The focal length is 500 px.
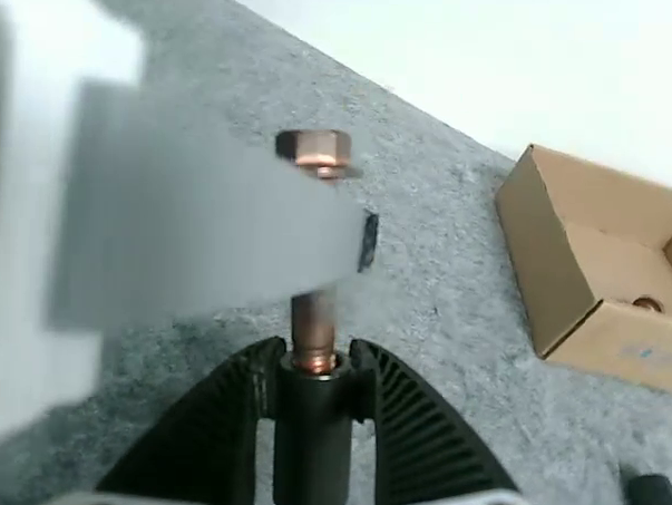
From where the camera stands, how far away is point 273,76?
398 mm

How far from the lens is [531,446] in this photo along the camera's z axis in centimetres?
22.7

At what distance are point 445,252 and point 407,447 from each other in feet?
0.751

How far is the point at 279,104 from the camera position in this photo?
14.55 inches

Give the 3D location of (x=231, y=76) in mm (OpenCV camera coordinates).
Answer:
(-77, -130, 375)

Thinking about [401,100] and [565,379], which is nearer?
[565,379]

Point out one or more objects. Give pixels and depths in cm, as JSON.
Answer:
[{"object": "sleeve", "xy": [312, 448], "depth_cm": 11.2}]

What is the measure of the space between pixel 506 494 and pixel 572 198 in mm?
348

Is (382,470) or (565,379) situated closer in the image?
(382,470)

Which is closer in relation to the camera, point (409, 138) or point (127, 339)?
point (127, 339)

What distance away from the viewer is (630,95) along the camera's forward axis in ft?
1.227

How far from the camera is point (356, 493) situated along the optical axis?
18.5 centimetres

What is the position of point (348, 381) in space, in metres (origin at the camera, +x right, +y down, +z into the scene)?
(0.003, 0.029, 0.112)

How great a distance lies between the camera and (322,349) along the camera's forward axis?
0.111m

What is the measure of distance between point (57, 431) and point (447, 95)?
383mm

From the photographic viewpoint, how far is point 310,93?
0.398m

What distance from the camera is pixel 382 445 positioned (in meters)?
0.091

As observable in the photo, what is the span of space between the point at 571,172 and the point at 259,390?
1.075 ft
